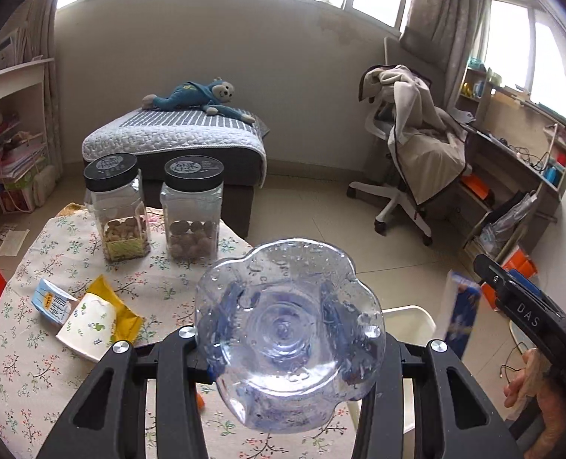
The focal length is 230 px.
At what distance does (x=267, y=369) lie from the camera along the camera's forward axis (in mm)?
67

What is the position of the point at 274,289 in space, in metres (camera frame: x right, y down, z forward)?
(-0.003, 0.022, 0.082)

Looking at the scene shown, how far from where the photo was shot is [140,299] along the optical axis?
0.952ft

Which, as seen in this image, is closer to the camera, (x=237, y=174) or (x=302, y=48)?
(x=237, y=174)

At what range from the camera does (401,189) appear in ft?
3.886

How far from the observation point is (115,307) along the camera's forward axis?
0.248m

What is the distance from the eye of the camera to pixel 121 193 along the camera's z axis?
0.875ft

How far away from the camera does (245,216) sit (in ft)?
2.346

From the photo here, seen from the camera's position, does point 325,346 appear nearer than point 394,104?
Yes

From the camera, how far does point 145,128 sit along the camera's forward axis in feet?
1.693

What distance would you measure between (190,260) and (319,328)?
343 millimetres

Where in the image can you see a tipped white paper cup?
(88, 330)

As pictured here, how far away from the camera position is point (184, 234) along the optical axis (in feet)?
1.112

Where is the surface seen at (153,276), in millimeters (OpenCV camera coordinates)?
(-208, 75, 326)

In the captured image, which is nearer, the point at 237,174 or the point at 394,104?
the point at 237,174

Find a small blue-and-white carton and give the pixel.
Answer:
(54, 302)

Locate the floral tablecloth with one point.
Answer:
[34, 359]

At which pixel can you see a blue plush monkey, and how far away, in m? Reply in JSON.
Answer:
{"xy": [198, 97], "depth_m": 0.729}

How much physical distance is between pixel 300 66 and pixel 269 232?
851mm

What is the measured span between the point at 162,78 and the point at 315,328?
1.212m

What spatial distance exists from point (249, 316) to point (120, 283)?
1.088 ft

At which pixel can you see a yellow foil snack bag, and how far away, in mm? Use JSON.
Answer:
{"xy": [124, 314], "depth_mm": 245}
